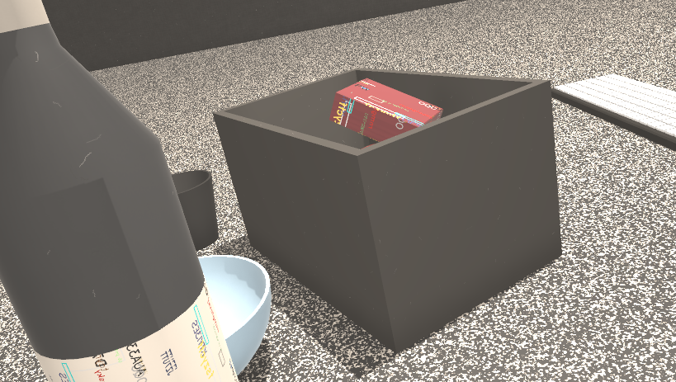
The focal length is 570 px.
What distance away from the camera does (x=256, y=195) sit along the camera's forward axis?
621 millimetres

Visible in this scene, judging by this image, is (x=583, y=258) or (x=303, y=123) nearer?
(x=583, y=258)

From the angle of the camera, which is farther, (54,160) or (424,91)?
(424,91)

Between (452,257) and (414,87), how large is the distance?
0.234 meters

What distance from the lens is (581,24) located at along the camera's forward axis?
65.91 inches

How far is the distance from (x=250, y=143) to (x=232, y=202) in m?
0.304

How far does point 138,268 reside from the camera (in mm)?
256

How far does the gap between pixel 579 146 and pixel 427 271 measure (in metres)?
0.445

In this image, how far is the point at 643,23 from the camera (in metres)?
1.503

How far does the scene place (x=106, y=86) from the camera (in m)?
2.653

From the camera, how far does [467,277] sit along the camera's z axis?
48.4 cm

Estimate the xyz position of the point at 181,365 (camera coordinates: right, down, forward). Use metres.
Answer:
(-0.076, 0.084, 0.278)

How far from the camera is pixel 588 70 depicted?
116.7 centimetres

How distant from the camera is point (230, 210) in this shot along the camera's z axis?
83.4 centimetres

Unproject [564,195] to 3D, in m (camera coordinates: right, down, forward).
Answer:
(0.263, 0.005, 0.663)

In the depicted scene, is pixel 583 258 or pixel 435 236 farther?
pixel 583 258

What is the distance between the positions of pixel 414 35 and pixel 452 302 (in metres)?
1.835
